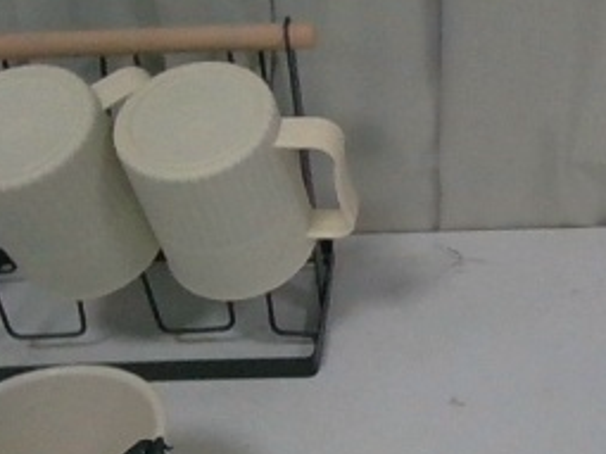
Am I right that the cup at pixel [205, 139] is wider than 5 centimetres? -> yes
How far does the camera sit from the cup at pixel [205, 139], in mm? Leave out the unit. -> 425
